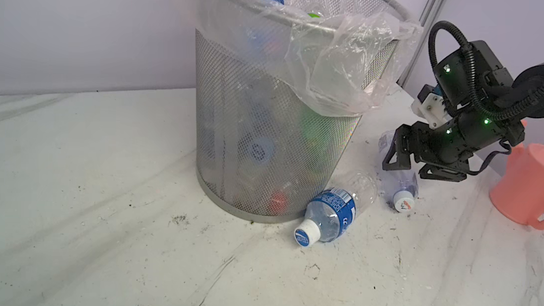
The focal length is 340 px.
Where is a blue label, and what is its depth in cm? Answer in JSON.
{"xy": [338, 198], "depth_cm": 47.6}
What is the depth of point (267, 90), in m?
0.350
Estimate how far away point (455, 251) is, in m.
0.559
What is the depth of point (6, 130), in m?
0.491
